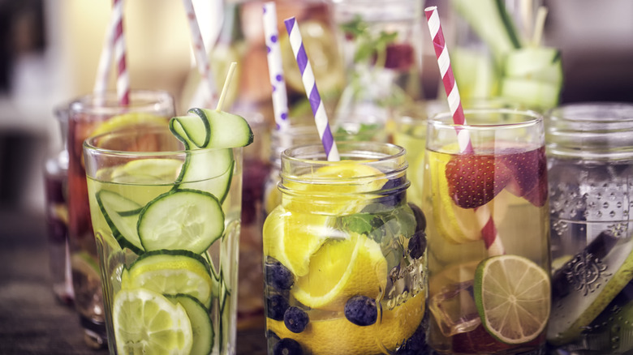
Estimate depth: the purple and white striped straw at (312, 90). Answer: The camera is 20.8 in from the purple and white striped straw at (312, 90).
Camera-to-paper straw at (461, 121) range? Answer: About 20.3 in from the camera.
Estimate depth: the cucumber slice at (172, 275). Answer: Maybe 19.1 in.
